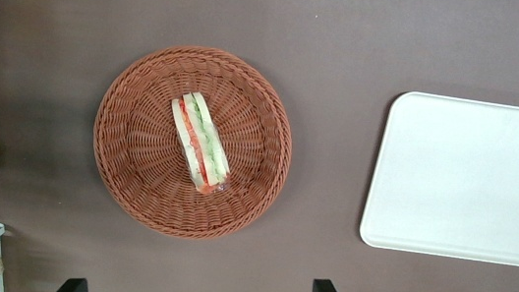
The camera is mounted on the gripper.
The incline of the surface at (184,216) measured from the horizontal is 48°.
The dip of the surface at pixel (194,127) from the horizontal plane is 42°.
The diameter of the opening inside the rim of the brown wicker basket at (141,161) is 274 mm.
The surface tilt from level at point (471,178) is 0°.
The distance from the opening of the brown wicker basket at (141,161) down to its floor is 45 mm.
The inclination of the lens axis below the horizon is 76°.
